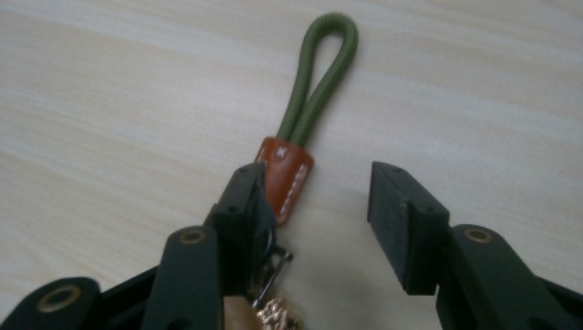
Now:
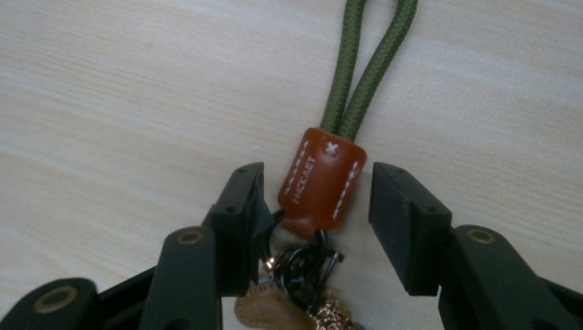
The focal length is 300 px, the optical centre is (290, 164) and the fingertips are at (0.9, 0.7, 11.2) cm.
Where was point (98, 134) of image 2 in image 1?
[97, 144]
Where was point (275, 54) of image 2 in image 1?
[246, 83]
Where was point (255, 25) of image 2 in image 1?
[232, 61]
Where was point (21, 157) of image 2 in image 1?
[32, 162]
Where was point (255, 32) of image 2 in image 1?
[232, 67]
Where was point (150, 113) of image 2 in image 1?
[142, 128]
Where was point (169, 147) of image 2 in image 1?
[154, 156]
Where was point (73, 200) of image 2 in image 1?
[65, 199]
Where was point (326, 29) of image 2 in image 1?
[287, 63]
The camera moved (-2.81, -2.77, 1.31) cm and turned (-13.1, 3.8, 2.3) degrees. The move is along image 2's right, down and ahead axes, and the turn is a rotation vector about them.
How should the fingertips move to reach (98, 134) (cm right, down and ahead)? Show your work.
Same point in image 1: (97, 144)
Lens distortion: small
With the camera's turn undone = (97, 144) rotated by (13.1, -3.8, -2.3) degrees = (57, 79)
Shift in y = 79 - 134 = -55 px
Pixels from centre = 79 - 164 = -85 px
Depth = (focal length · move down - pixels from centre · move ahead) / shift = (300 · (-2.77) - (-85) · 1.31) / (-55) = (-831 - (-111.35)) / (-55) = -719.65 / (-55) = 13.1 cm
Right of the camera = (x - centre x) · depth / focal length = (98 - 290) · 13.1 / 300 = -8.4 cm
Down from the camera = (y - centre y) · depth / focal length = (134 - 164) · 13.1 / 300 = -1.3 cm
From the fingertips = (right, down, depth) - fingertips = (-8.4, -1.3, 13.1) - (0.9, 0.7, 11.2) = (-9.3, -2.0, 1.9) cm
Between the fingers? no
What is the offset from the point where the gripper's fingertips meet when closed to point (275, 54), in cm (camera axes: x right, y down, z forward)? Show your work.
Same point in image 1: (246, 83)
Lens distortion: small
With the camera's turn undone = (246, 83) rotated by (13.1, -3.8, -2.3) degrees = (215, 4)
Shift in x = 215 - 275 = -60 px
Pixels from centre = 215 - 290 = -75 px
Depth = (focal length · move right - pixels from centre · move ahead) / shift = (300 · (-2.81) - (-75) · 1.31) / (-60) = (-843 - (-98.25)) / (-60) = -744.75 / (-60) = 12.4 cm
Right of the camera = (x - centre x) · depth / focal length = (275 - 290) · 12.4 / 300 = -0.6 cm
Down from the camera = (y - centre y) · depth / focal length = (54 - 164) · 12.4 / 300 = -4.5 cm
From the fingertips = (right, down, depth) - fingertips = (-0.6, -4.5, 12.4) - (0.9, 0.7, 11.2) = (-1.5, -5.2, 1.2) cm
Between the fingers? no
